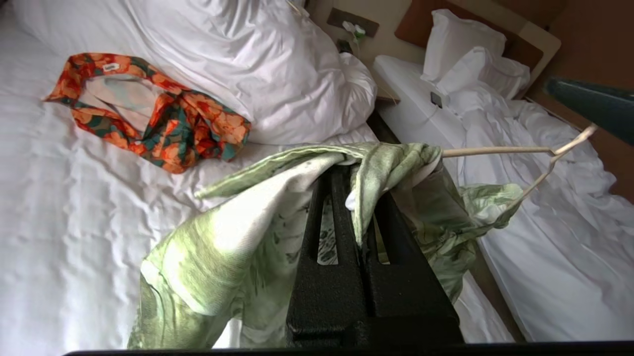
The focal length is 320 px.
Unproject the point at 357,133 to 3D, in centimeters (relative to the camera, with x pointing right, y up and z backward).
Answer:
(14.7, 18.4, -119.5)

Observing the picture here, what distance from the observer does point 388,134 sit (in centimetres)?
197.6

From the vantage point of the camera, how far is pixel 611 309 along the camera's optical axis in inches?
42.04

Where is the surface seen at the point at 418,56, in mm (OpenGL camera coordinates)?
(696, 873, -2203)

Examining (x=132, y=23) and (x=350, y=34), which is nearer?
(x=132, y=23)

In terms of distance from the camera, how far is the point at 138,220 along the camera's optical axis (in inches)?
24.66

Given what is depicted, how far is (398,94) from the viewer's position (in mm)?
1872

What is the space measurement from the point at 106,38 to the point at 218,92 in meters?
0.301

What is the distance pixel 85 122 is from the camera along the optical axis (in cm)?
71.0

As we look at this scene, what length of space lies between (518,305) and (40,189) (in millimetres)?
1552

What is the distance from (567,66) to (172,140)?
8.886 feet

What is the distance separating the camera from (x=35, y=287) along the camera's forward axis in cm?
48.4

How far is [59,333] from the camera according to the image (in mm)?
458

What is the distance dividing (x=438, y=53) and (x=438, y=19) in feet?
0.650

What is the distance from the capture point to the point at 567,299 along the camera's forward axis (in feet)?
3.689

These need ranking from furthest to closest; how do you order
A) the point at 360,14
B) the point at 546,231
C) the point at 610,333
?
the point at 360,14 > the point at 546,231 > the point at 610,333

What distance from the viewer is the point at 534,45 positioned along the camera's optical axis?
228.0 centimetres

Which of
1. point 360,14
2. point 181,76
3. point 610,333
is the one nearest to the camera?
point 181,76

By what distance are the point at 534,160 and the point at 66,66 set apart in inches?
73.21

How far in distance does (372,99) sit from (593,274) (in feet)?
3.341

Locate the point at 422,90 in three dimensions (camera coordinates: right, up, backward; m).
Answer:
(0.607, 0.536, -1.851)

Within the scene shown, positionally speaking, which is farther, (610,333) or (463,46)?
(463,46)
